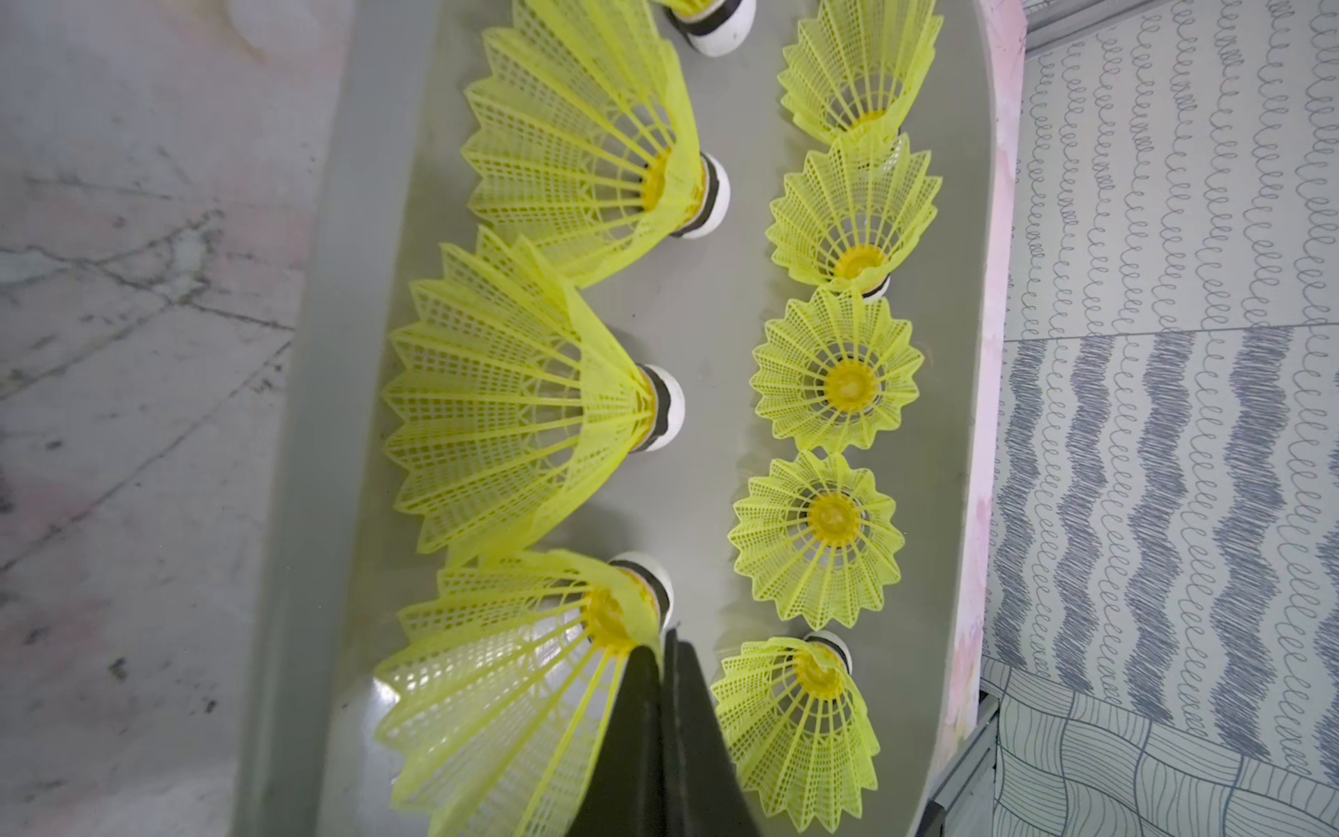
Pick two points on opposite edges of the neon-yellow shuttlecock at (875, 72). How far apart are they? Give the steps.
Real size ≈ 5.8 cm
Endpoints: (782, 72), (926, 72)
Size in the image = 926 - 782 = 144 px
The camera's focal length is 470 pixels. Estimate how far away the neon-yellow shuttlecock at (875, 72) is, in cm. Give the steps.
Distance = focal length × real size / size in the image = 470 × 5.8 / 144 = 18.9 cm
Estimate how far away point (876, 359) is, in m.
0.213
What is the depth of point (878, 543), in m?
0.185
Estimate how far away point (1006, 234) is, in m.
0.486
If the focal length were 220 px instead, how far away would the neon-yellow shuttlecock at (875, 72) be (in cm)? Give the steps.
Distance = focal length × real size / size in the image = 220 × 5.8 / 144 = 8.9 cm
